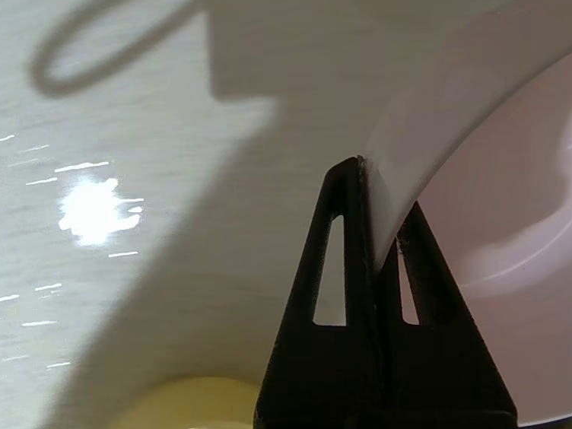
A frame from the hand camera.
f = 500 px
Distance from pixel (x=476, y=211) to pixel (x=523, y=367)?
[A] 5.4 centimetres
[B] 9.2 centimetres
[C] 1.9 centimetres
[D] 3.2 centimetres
A
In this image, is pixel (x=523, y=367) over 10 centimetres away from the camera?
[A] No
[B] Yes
B
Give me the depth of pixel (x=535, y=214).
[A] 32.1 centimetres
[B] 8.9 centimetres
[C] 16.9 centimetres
C
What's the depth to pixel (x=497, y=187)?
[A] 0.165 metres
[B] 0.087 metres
A
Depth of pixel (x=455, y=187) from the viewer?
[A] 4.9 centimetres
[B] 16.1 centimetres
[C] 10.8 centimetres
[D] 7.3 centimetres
B
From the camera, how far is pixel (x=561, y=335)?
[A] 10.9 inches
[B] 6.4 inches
B
